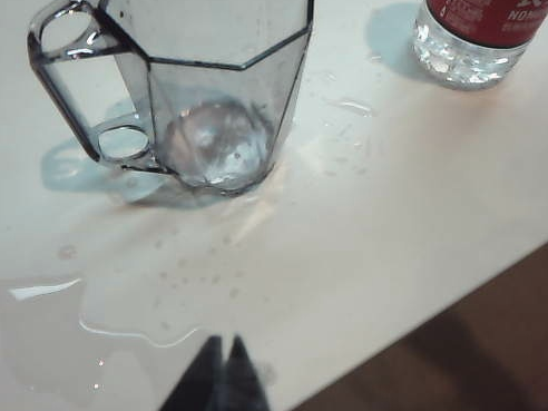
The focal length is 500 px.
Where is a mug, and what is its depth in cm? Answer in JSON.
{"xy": [199, 8], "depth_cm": 23.0}
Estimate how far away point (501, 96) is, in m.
0.301
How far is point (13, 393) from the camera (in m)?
0.201
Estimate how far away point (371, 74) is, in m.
0.305
